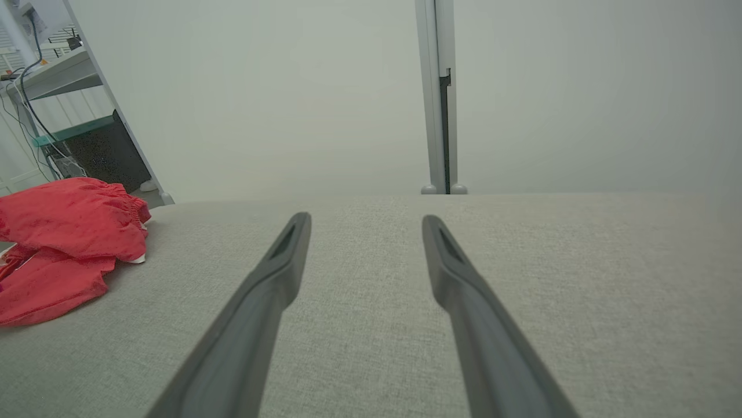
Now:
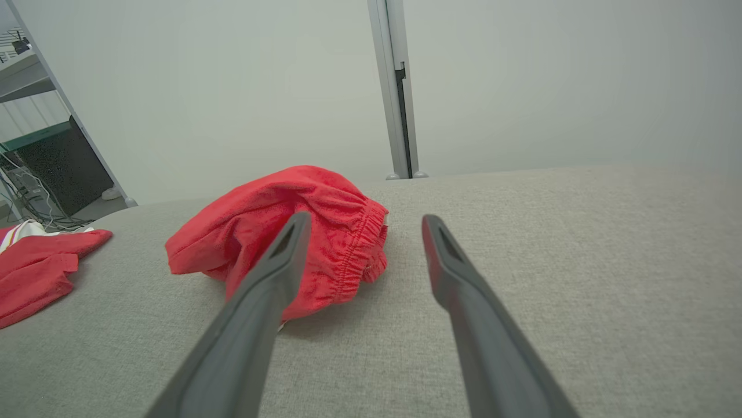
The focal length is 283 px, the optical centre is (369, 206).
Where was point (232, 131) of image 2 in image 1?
[268, 133]
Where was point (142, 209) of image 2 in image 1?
[178, 209]
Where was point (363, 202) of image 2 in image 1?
moved
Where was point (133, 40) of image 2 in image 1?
[178, 40]
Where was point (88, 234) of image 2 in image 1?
[125, 233]
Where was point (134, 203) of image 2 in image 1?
[171, 200]
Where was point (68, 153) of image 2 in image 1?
[111, 145]
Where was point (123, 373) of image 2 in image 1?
[151, 398]
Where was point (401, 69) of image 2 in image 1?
[446, 76]
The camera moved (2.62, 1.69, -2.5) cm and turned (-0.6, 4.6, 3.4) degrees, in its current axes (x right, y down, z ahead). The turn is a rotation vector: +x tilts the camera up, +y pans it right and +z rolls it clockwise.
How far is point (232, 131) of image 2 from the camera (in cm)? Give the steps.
Same point in image 1: (268, 133)
Lens distortion: small
Without the rotation = (268, 133) rotated by (0.6, -4.6, -3.4) degrees = (237, 134)
Parallax in x = 237 - 232 = 5 px, too small to triangulate
Depth by eye: about 75.5 cm
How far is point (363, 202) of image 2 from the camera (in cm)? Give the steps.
Same point in image 1: it moved, so can't triangulate
Depth by eye: about 20.3 cm
